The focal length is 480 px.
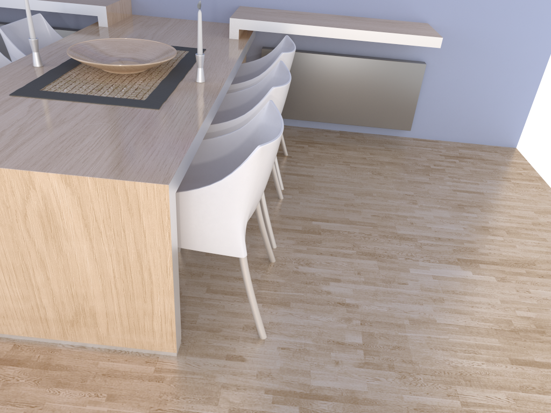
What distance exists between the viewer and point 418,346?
6.14ft

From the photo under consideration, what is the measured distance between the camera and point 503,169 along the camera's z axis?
11.0ft

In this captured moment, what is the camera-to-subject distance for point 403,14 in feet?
10.7

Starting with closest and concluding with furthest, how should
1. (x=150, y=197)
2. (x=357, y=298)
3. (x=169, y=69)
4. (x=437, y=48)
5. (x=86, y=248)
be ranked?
(x=150, y=197)
(x=86, y=248)
(x=357, y=298)
(x=169, y=69)
(x=437, y=48)

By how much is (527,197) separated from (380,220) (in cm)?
108

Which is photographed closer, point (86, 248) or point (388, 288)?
point (86, 248)

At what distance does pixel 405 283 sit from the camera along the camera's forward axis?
220cm

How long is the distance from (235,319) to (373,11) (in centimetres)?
238

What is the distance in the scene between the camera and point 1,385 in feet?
5.20

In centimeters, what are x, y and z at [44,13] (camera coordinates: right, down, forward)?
(-166, -138, 342)

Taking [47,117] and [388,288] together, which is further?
[388,288]

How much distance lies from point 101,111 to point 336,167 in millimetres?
1729

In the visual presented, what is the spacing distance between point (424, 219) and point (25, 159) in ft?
6.69

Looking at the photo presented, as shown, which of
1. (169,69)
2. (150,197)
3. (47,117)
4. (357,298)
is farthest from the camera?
(169,69)

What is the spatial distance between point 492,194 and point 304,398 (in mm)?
2002

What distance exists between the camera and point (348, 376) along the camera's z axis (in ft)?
5.65

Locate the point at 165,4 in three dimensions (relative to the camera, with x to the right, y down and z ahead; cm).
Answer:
(-77, -141, 333)

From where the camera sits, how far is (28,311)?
168cm

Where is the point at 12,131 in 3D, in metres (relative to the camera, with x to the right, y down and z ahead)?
(-0.88, -0.25, 1.59)

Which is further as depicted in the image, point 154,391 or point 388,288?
point 388,288

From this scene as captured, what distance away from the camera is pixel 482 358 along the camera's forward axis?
184cm

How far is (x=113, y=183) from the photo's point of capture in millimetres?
1378

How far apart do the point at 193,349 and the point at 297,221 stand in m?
1.01
